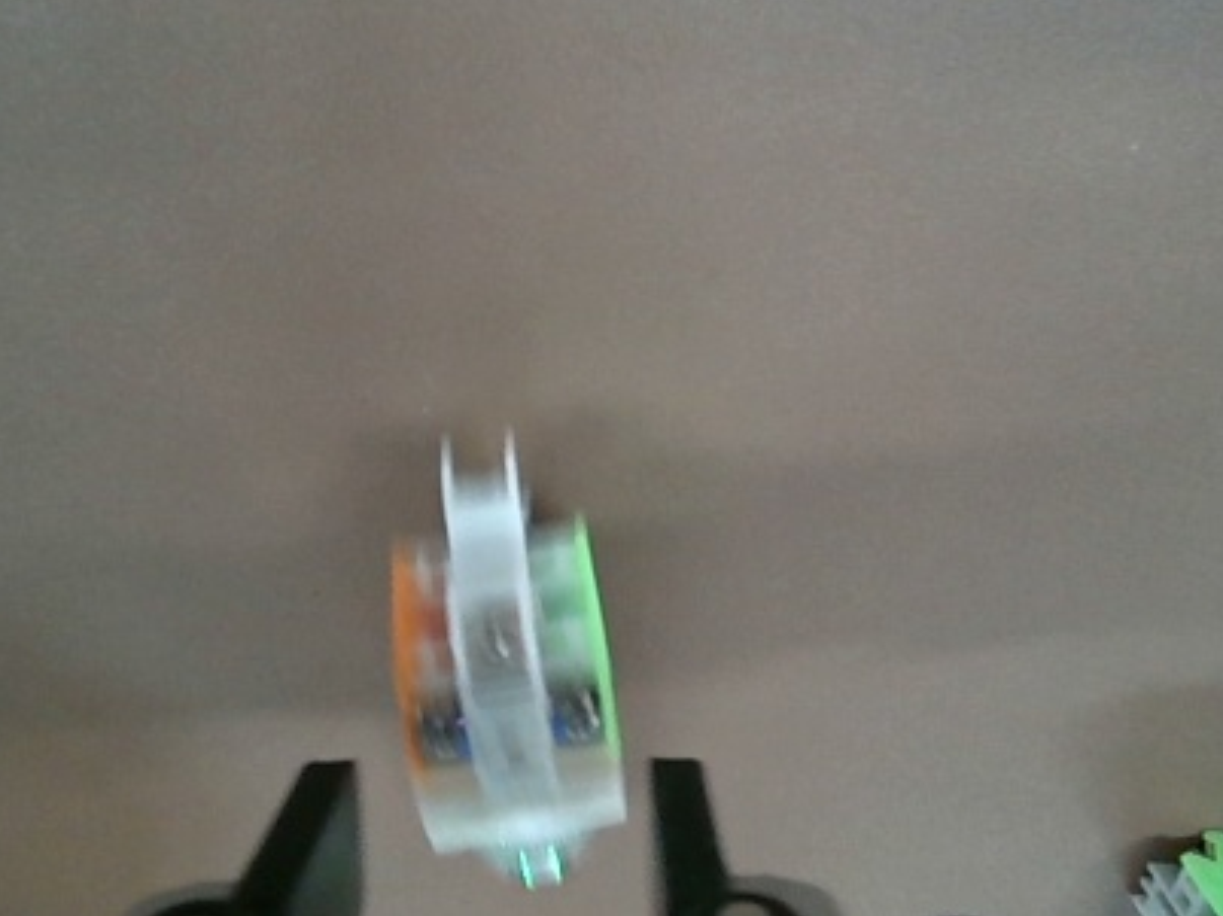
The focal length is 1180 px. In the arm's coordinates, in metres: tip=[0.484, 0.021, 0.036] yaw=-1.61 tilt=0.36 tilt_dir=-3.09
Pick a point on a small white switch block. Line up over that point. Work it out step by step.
Small white switch block: pixel (497, 689)
Going straight down, the gripper lands at: (504, 806)
Offset right in the picture ≈ -0.001 m
Offset up in the picture ≈ 0.019 m
Picture right, in the arm's axes = (cos(yaw), sin(yaw)) = (cos(-1.61), sin(-1.61)) = (-0.039, -0.999)
Picture up, in the arm's axes = (-sin(yaw), cos(yaw)) = (0.999, -0.039)
Move = offset right · picture right + offset up · picture up = -0.001 · (-0.039, -0.999) + 0.019 · (0.999, -0.039) = (0.019, 0.000) m
Goal = tip + move = (0.484, 0.021) + (0.019, 0.000) = (0.503, 0.021) m
Length of the move = √(0.019² + 0.000²) = 0.019 m
Lined up before moving (within 0.02 m)? 0.019 < 0.02, so yes
